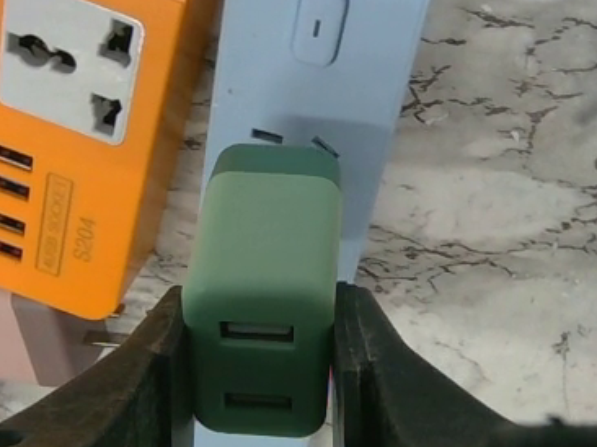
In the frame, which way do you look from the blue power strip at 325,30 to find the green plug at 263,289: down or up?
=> down
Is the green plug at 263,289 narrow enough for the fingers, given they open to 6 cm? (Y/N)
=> Y
